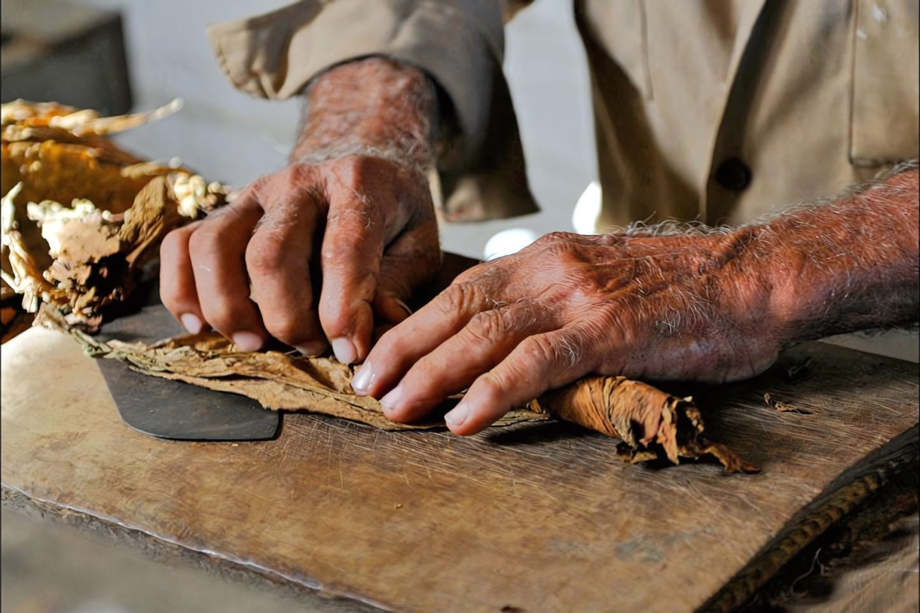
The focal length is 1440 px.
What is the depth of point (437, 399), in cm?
61.4
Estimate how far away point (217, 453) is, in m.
0.625
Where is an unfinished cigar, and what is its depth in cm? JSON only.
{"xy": [331, 395], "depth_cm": 63.3}
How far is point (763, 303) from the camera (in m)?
0.618
